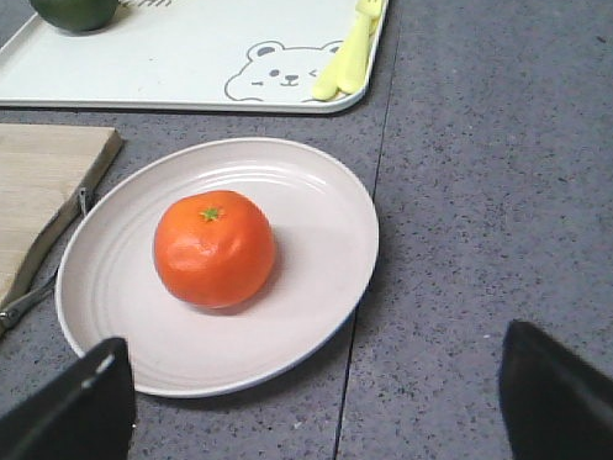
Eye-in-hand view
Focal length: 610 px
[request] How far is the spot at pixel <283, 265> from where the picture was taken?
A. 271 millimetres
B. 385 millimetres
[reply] B. 385 millimetres
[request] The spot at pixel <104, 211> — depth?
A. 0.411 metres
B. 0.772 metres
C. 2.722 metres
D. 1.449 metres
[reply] A. 0.411 metres
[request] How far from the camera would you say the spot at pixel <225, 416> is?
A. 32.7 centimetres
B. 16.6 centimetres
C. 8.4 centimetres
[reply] A. 32.7 centimetres
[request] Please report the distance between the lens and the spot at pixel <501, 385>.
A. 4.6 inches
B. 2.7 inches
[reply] A. 4.6 inches
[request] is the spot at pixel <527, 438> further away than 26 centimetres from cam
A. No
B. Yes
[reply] A. No
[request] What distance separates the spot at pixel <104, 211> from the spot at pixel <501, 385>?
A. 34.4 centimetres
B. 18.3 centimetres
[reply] A. 34.4 centimetres
